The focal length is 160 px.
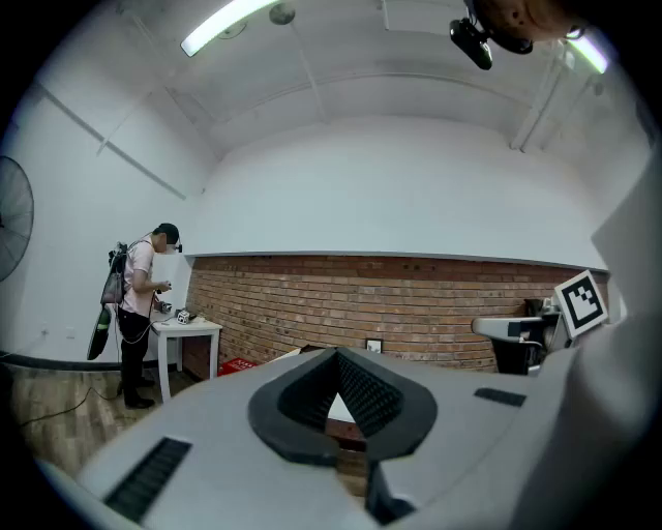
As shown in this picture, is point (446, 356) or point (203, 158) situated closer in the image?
point (446, 356)

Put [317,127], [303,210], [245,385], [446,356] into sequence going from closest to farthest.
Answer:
[245,385] → [446,356] → [303,210] → [317,127]

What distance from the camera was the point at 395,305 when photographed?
0.948 m

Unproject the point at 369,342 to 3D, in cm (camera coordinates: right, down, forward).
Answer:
(22.8, 47.3, 90.5)

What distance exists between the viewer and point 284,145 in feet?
4.850

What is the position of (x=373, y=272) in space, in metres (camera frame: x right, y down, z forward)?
(0.277, 0.044, 1.040)

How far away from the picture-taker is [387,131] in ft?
3.934

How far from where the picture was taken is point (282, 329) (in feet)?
3.526

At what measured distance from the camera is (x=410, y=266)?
3.250 ft

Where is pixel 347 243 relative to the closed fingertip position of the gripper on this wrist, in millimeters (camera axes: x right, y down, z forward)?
(81, -198, 879)

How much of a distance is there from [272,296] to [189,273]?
1.316 metres

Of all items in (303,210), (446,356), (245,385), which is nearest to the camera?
(245,385)

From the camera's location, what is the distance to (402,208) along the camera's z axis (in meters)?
0.962

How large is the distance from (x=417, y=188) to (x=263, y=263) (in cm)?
135.1

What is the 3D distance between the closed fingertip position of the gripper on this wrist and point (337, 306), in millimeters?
950

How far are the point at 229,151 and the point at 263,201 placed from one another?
1.668 metres

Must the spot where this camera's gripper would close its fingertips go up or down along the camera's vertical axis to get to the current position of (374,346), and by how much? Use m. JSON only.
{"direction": "down", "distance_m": 0.439}

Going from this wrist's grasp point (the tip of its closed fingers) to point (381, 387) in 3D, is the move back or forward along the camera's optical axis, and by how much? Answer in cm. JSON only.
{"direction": "back", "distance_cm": 4.6}

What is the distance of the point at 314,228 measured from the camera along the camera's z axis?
1.075 meters

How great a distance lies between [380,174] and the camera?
1.075 meters

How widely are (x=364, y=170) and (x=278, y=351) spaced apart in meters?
1.544

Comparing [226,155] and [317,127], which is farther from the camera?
[226,155]

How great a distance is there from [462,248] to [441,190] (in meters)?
0.455

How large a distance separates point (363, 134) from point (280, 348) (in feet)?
6.675

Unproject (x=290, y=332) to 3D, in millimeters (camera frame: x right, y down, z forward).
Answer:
(-311, 481, 1058)

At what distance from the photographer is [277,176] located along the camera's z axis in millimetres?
1337

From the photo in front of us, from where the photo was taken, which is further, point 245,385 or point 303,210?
point 303,210
